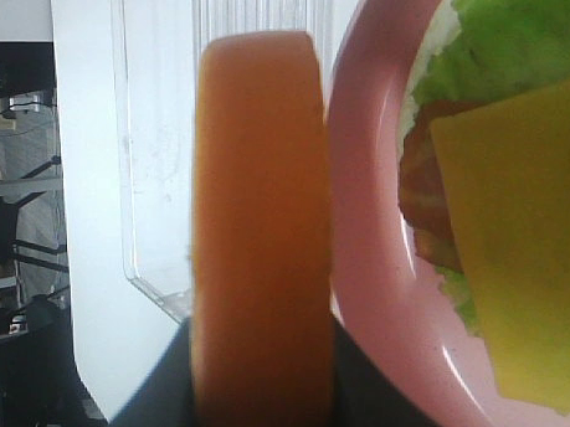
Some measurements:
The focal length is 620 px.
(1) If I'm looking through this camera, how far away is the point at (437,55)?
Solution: about 0.189 metres
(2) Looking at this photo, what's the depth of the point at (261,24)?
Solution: about 0.306 metres
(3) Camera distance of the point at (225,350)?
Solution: about 0.086 metres
